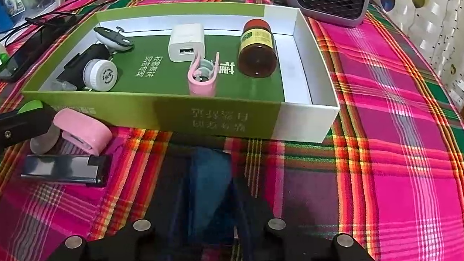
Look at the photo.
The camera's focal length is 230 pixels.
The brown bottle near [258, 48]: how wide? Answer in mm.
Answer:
Somewhere near 27 mm.
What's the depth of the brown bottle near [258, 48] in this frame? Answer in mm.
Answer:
About 163 mm from the camera.
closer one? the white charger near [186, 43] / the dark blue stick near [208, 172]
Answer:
That's the dark blue stick.
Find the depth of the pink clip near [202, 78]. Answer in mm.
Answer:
169 mm from the camera.
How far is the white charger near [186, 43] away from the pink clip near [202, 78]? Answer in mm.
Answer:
Estimated: 44 mm.
